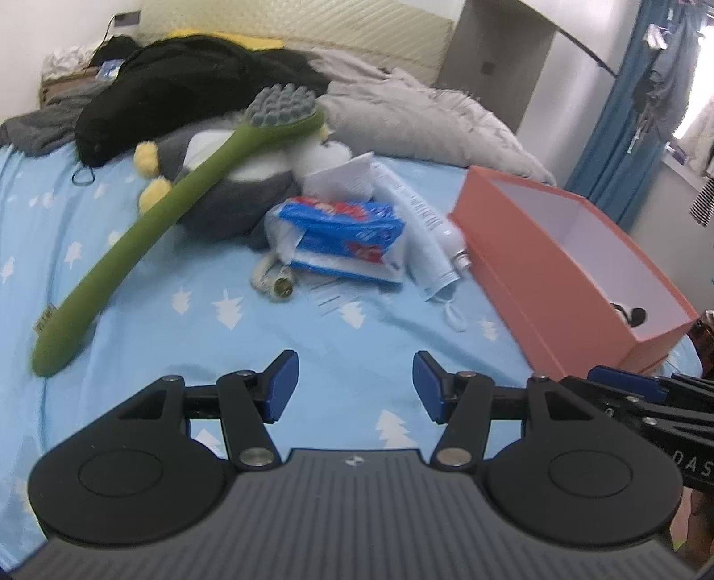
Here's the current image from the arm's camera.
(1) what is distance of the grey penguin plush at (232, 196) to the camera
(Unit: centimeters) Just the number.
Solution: 33.2
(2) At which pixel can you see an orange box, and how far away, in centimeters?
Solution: (554, 272), 31.5 cm
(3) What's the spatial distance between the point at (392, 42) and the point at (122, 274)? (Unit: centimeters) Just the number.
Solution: 200.8
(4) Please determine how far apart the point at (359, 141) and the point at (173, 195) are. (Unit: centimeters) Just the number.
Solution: 46.1
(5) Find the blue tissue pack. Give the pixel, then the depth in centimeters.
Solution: (344, 237), 34.5 cm
